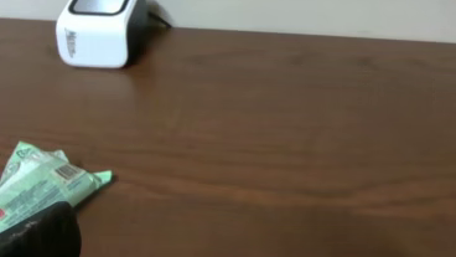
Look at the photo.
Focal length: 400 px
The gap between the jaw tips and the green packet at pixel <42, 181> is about 26.4 cm.
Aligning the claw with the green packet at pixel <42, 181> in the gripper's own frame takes 17.1 cm left and 11.4 cm down.
